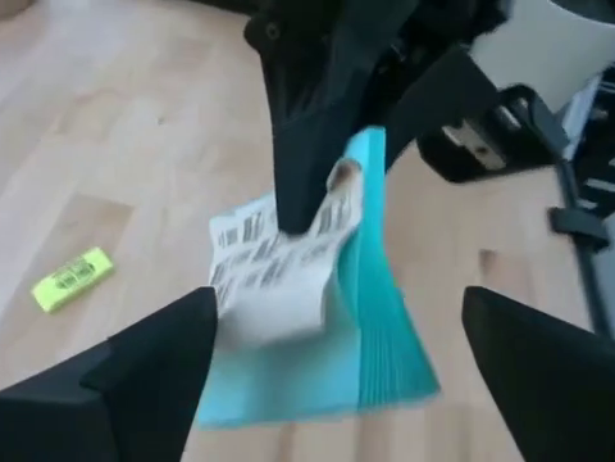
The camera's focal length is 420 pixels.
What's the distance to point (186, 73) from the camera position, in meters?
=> It's 0.405 meters away.
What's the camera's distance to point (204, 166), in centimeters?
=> The camera is 34.9 centimeters from point (204, 166).
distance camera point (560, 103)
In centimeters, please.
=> Approximately 40.0 centimeters.
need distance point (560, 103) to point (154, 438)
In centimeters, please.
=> ~45.4 centimeters
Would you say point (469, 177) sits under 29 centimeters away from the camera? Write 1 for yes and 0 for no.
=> 1
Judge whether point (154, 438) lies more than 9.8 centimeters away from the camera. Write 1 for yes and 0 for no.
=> 0
